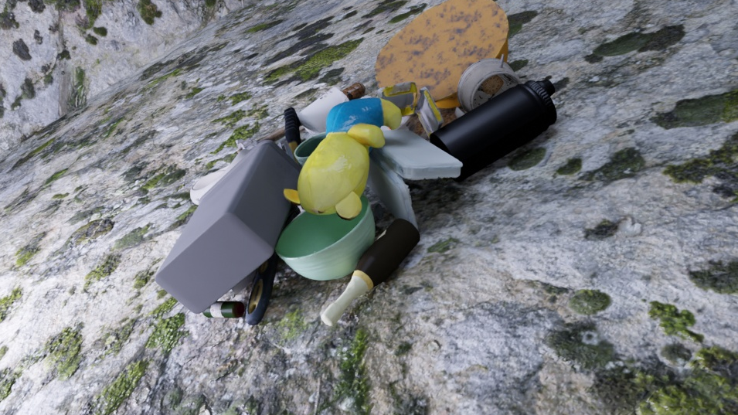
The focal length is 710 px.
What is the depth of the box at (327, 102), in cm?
146.7
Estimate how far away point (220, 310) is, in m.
1.044
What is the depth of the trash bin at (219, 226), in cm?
108.0
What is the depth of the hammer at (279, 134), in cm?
155.4
